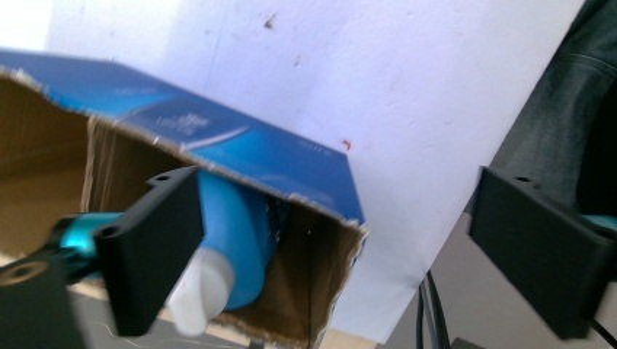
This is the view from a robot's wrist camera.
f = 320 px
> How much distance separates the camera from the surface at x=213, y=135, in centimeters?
20.2 cm
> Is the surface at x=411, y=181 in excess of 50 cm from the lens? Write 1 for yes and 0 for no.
0
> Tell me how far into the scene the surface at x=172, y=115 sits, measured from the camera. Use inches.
8.1 in
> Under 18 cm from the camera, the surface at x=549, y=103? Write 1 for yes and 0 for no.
0
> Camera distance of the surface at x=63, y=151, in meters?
0.290 m
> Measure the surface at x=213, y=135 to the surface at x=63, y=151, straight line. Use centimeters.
18.9 cm
